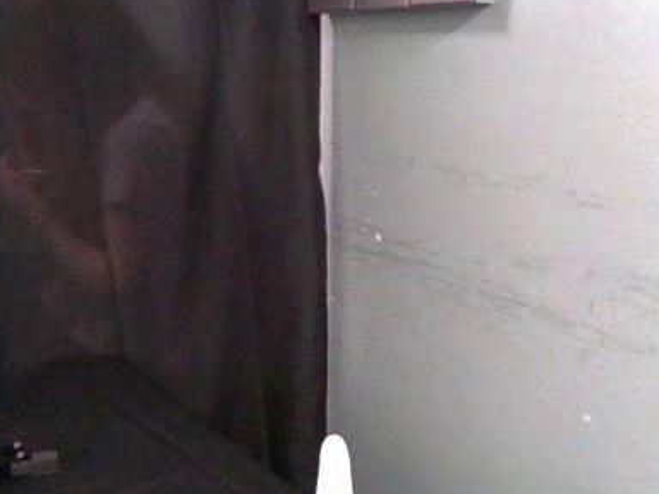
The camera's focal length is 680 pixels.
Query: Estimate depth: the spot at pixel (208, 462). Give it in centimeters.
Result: 71.5 cm
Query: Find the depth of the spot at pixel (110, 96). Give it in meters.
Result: 0.867 m
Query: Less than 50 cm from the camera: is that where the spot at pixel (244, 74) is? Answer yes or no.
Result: no
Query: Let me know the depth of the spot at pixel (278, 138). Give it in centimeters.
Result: 94.5 cm
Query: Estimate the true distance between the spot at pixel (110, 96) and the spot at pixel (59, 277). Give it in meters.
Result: 0.256 m
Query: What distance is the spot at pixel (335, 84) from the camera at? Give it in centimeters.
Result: 95.2 cm
